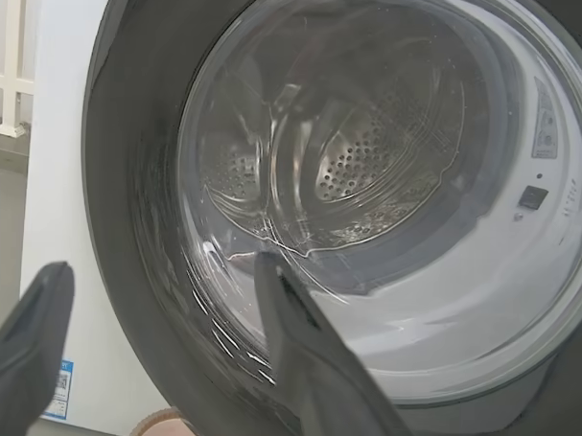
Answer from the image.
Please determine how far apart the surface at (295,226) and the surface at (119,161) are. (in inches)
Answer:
7.8 inches
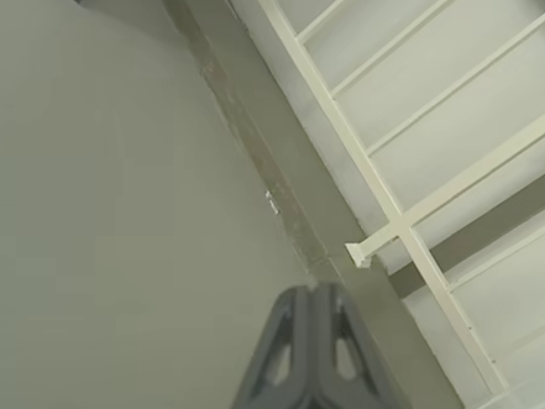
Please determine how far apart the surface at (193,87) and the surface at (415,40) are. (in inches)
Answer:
21.1 inches
